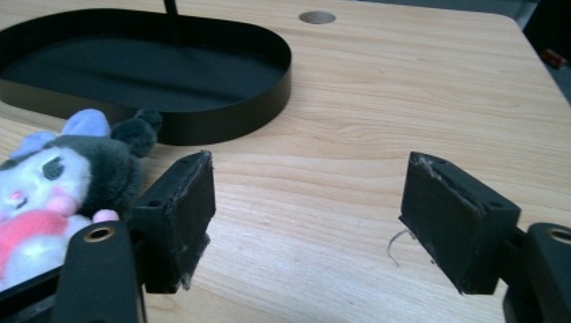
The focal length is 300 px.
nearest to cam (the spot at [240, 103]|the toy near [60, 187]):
The toy near [60, 187]
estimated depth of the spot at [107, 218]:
0.13 m
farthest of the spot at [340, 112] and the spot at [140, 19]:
The spot at [140, 19]
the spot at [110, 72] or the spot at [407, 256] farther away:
The spot at [110, 72]
